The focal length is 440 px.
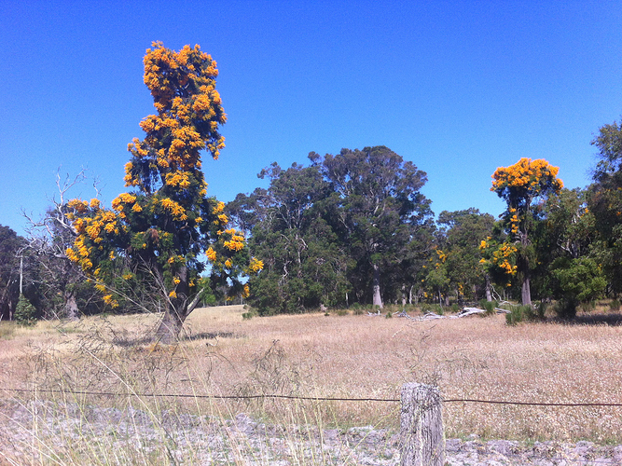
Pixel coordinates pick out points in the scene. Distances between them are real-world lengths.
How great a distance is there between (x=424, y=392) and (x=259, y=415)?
2688 millimetres

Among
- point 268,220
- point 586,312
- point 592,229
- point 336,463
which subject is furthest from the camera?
point 268,220

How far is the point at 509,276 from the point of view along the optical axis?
25320mm

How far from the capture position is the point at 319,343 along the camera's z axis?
1448cm

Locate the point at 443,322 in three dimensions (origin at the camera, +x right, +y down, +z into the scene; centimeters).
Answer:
(678, 456, 2223)

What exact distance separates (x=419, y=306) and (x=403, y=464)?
33.0 meters

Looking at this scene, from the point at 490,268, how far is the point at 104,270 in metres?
20.8

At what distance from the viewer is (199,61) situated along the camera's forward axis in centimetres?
1888

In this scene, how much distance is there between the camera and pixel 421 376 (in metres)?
4.78

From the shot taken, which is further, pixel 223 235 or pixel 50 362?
pixel 223 235

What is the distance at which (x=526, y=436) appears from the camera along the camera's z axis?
15.4 feet

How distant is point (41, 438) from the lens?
154 inches

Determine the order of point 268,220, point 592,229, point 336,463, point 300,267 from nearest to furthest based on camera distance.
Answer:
point 336,463
point 592,229
point 300,267
point 268,220

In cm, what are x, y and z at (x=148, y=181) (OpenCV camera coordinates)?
(-696, -222, 1872)

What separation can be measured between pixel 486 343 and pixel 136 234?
12923mm

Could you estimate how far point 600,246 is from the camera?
1637 cm

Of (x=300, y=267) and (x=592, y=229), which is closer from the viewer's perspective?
(x=592, y=229)

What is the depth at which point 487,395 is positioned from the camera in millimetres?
6266

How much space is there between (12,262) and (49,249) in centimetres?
1973

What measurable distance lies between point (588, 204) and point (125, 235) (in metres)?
17.9

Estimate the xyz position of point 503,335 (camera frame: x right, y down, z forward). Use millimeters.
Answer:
(6506, 3459, 14694)

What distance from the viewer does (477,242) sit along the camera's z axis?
40230 millimetres

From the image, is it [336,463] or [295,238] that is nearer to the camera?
[336,463]
